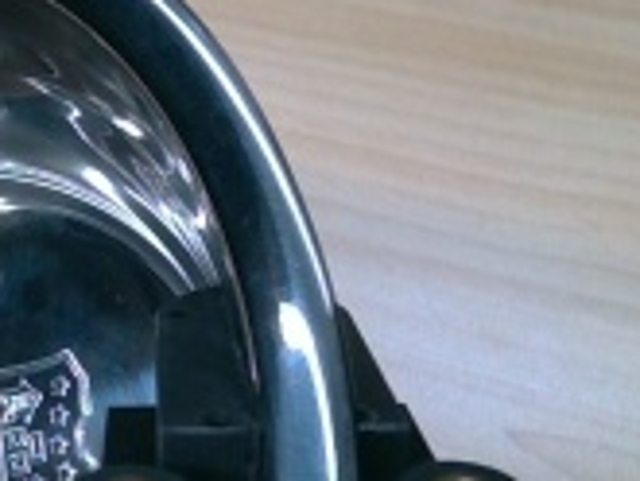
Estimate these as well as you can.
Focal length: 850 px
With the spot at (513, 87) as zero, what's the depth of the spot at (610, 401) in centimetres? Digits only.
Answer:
-4.5
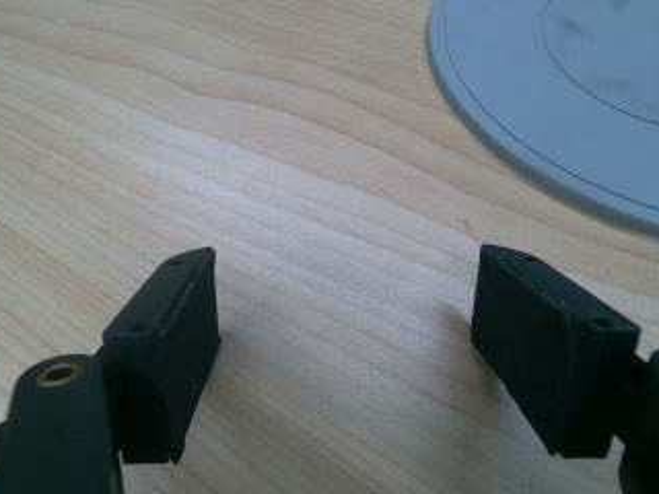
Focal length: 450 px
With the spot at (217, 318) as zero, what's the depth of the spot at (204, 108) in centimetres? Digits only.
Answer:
3.7
